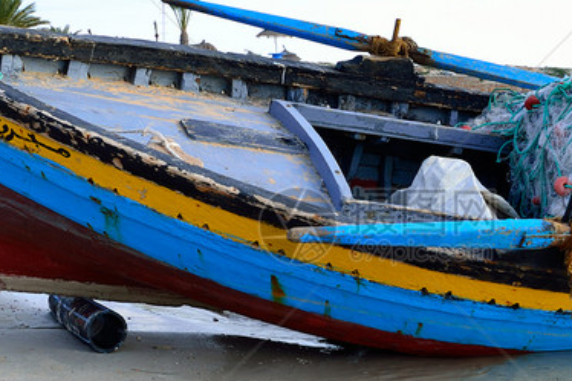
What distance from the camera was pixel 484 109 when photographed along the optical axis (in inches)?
268

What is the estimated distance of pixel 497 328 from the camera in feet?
15.7

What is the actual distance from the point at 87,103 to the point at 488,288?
2482mm

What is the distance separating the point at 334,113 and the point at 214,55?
1011mm

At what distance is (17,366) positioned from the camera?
445 centimetres

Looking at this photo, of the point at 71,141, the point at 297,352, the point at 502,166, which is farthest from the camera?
the point at 502,166

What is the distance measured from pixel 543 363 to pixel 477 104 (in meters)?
2.43

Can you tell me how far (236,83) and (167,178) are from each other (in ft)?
7.57

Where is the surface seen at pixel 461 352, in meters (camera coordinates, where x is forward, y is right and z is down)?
(4.93, 1.00, 0.93)

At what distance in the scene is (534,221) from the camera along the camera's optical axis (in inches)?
170

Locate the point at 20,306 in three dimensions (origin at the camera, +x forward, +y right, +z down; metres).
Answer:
(5.84, -1.70, 0.75)

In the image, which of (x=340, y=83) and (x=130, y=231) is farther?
(x=340, y=83)

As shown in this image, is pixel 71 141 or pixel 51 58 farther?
pixel 51 58

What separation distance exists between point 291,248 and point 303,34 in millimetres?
3305

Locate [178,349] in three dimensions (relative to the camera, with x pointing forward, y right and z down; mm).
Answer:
(5070, -610, 910)

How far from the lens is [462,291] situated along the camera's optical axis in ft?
14.9

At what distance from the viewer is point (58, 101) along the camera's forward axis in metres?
5.11

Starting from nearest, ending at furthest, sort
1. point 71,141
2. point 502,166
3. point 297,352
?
point 71,141 < point 297,352 < point 502,166

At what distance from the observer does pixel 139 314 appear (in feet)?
20.5

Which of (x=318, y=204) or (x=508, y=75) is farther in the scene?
(x=508, y=75)

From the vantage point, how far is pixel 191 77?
6202 mm

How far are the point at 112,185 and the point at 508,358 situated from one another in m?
2.52

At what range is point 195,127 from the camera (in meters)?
4.99
